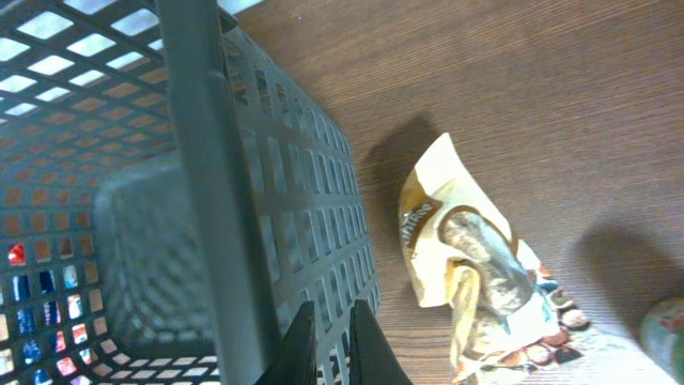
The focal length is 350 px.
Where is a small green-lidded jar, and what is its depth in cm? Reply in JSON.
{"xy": [664, 321], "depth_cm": 25.9}
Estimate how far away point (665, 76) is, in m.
0.277
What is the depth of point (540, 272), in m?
0.308
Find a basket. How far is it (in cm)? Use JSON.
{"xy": [172, 244], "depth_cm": 42.5}
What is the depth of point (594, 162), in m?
0.294
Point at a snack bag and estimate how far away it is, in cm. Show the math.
Location: (473, 266)
Opposite edges: (422, 155), (511, 353)
Size in pixels = sqrt((511 - 422)**2 + (353 - 155)**2) = 217 px
True size ~ 17.8 cm
Depth = focal length * true size / size in pixels = 350 * 17.8 / 217 = 28.7 cm
